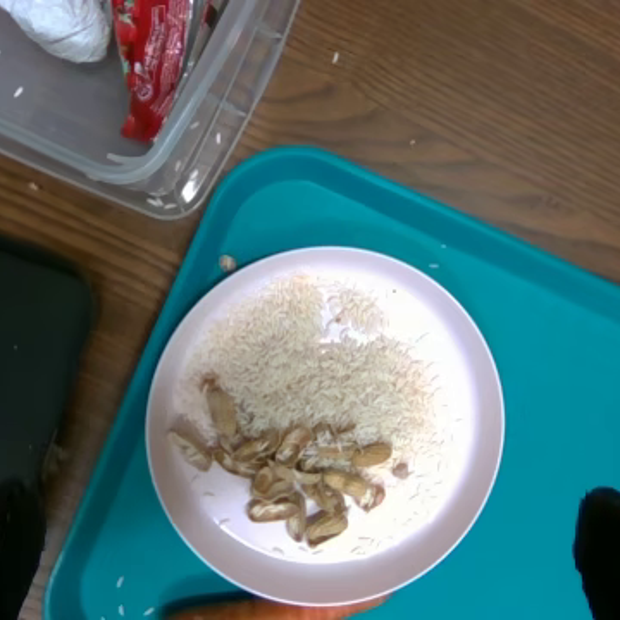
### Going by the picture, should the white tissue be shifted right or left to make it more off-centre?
left

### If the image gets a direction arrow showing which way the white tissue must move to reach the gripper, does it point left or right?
right

